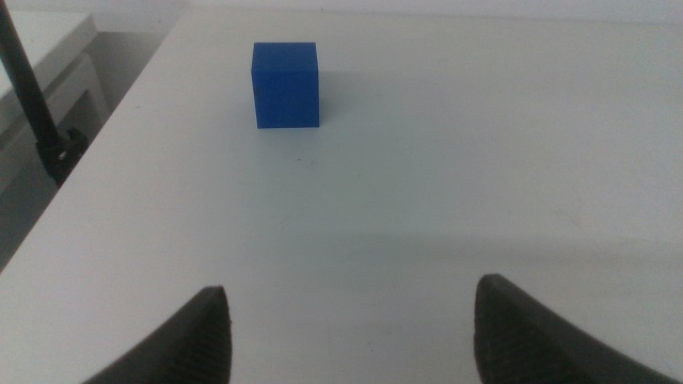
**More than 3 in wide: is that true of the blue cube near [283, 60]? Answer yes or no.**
no

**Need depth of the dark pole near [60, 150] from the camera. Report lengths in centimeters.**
Close to 45.7 cm.

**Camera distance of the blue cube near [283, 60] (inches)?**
14.7 in or so.

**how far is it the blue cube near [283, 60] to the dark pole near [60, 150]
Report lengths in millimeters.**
My estimate is 244 mm.

